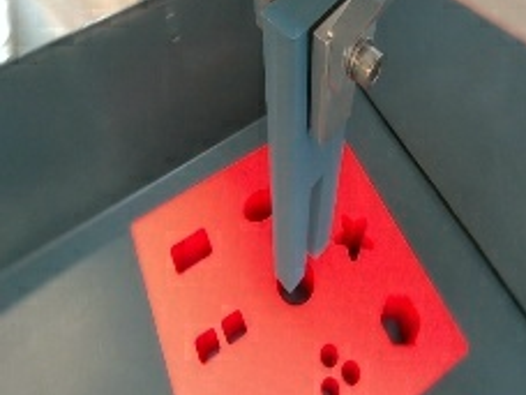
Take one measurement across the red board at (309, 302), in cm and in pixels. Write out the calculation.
Actual size ~ 22.7 cm
Edges: (172, 383), (406, 245)
Apparent size = sqrt((406 - 172)**2 + (383 - 245)**2) = 272 px
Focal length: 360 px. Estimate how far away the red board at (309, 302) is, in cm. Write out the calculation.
Distance from the camera = focal length * actual size / apparent size = 360 * 22.7 / 272 = 30.0 cm
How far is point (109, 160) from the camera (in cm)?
39.0
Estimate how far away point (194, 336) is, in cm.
30.8
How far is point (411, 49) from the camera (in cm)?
44.1
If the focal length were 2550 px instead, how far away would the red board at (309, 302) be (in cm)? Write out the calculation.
Distance from the camera = focal length * actual size / apparent size = 2550 * 22.7 / 272 = 212.8 cm
